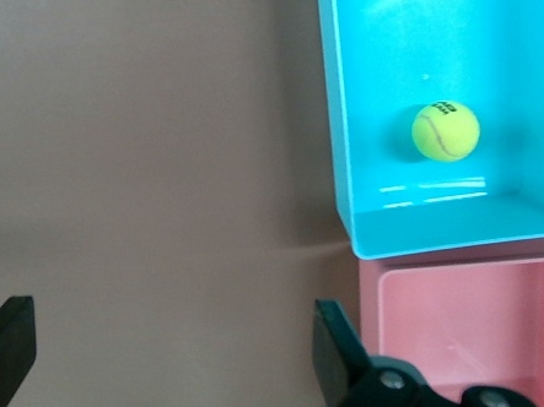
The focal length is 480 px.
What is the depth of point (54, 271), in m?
0.58
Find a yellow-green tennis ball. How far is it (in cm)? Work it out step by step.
Pixel: (445, 130)
Edge pixels: (445, 101), (445, 161)
Size in the image = 161 - 101 = 60 px
Physical size ≈ 6.3 cm
Depth = focal length × physical size / size in the image = 480 × 6.3 / 60 = 50.4 cm
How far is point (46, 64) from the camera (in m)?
0.53
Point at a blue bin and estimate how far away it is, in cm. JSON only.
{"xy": [464, 1], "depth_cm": 51.8}
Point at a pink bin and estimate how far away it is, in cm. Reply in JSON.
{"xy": [499, 314], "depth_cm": 58.5}
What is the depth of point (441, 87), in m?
0.54
